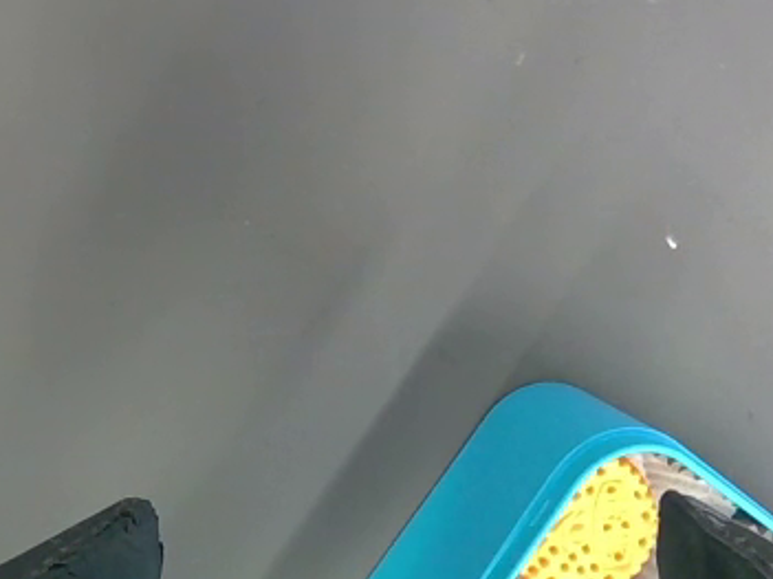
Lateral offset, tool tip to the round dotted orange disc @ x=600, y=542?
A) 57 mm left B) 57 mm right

B)

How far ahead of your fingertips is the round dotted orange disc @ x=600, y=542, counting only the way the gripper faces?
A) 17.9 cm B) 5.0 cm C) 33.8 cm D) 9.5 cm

B)

